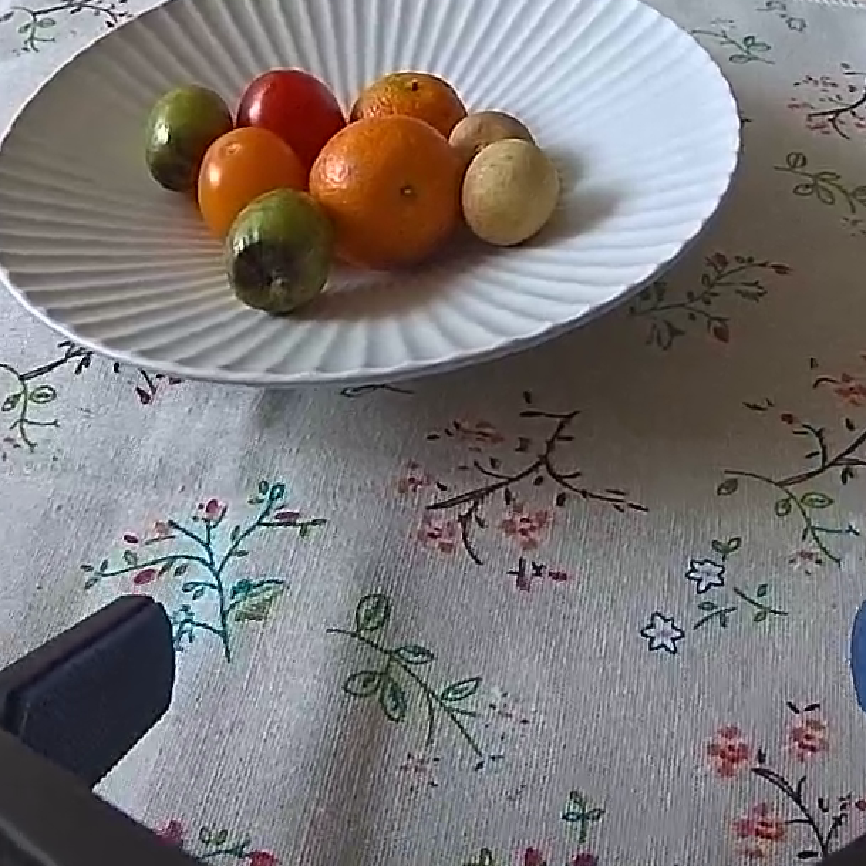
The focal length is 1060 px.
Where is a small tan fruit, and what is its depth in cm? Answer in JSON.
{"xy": [508, 182], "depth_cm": 26.1}
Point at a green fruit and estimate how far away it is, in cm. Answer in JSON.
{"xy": [279, 241], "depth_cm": 24.3}
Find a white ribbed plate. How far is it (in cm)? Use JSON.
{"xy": [113, 259], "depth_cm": 26.0}
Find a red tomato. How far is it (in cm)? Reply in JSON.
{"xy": [287, 105], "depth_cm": 29.0}
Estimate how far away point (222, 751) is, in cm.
19.6
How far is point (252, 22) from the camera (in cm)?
33.8
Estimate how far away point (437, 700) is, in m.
0.208
